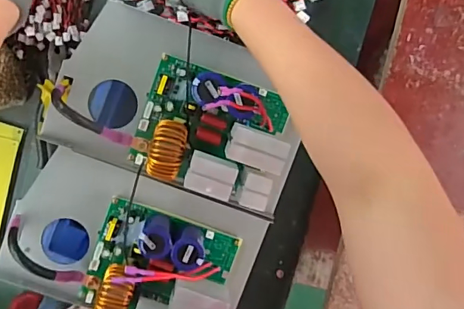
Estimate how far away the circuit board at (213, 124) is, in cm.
45.2
